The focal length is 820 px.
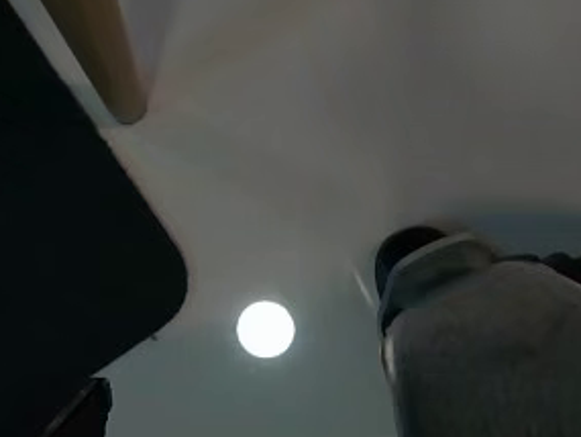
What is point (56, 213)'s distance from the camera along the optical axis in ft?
1.89

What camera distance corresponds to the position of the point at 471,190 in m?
0.58

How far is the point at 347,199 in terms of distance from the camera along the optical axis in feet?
1.92

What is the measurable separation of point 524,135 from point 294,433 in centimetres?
27.1

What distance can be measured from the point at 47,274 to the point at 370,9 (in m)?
0.29

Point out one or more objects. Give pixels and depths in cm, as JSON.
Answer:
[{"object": "tiled floor", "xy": [296, 82], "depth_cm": 58.2}]

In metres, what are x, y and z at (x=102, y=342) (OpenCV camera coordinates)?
(-0.134, 0.089, 0.581)

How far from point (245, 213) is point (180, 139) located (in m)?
0.07

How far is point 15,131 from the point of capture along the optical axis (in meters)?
0.57

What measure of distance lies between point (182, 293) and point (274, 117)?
13.9 cm

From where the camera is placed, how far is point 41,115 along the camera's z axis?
1.878ft

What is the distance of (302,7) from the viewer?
57.9cm

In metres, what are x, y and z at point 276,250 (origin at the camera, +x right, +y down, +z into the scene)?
(-0.010, 0.023, 0.588)

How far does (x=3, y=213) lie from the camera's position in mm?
575

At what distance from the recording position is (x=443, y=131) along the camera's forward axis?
1.906ft
